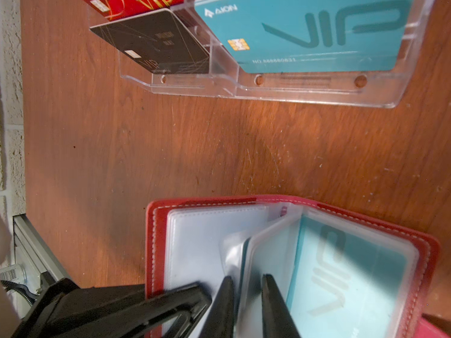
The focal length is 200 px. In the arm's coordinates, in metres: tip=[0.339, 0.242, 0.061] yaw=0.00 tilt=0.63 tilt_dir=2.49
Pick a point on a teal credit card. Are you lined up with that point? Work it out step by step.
Teal credit card: at (279, 34)
Where the gripper would land if lowered straight down: (284, 242)
Gap right in the image ≈ 0.008 m, after correcting for the viewing angle (in raw pixels, the point is left of the landing spot)
Gap up in the image ≈ 0.110 m
Image right, in the arm's axes = (cos(yaw), sin(yaw)) = (cos(0.00), sin(0.00)) = (1.000, 0.000)
Image up, in the arm's axes = (-sin(yaw), cos(yaw)) = (0.000, 1.000)
Move = gap right × image right + gap up × image up = 0.008 × (1.000, 0.000) + 0.110 × (0.000, 1.000) = (0.008, 0.110) m
Target = tip + move = (0.339, 0.242) + (0.008, 0.110) = (0.347, 0.352) m
Length of the move = √(0.008² + 0.110²) = 0.110 m
Lined up (within 0.02 m)? 0.110 ≥ 0.02, so no
